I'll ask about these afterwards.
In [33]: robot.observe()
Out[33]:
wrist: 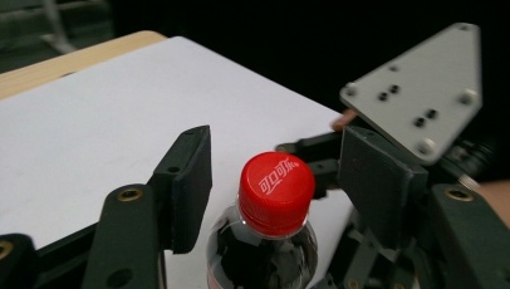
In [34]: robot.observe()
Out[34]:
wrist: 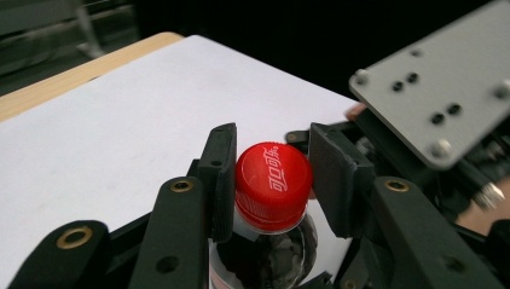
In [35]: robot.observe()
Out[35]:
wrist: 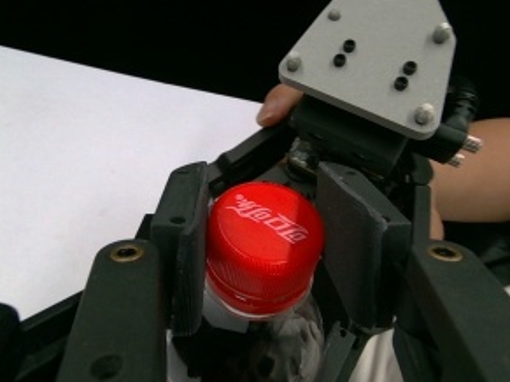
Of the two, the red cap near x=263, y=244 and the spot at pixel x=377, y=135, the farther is the spot at pixel x=377, y=135.
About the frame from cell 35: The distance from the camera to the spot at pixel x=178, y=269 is 3.2in.
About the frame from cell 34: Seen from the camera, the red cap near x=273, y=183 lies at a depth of 3.7in.
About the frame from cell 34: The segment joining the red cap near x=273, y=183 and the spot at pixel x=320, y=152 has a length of 0.8in.
